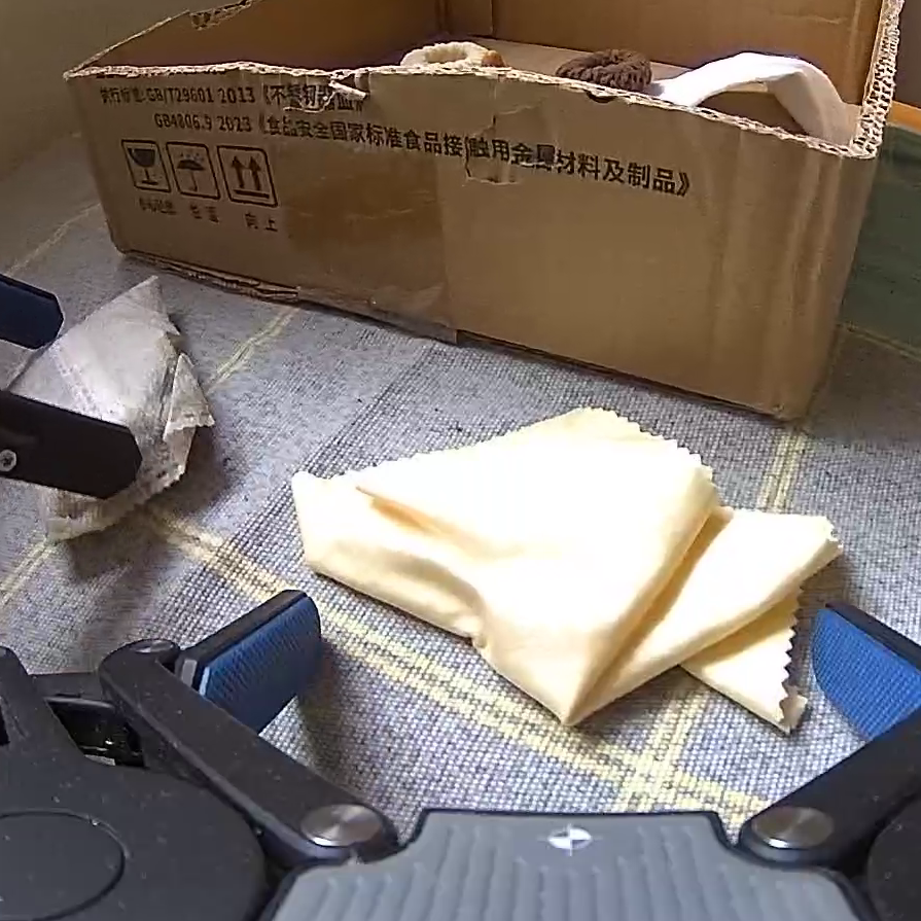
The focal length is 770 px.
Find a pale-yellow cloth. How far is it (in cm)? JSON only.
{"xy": [574, 544], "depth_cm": 14.6}
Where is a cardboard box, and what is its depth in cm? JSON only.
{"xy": [266, 145], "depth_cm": 19.1}
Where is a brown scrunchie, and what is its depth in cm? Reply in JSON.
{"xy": [626, 70], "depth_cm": 30.7}
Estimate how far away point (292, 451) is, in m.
0.188
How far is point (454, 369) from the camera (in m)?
0.211
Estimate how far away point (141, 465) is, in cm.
16.3
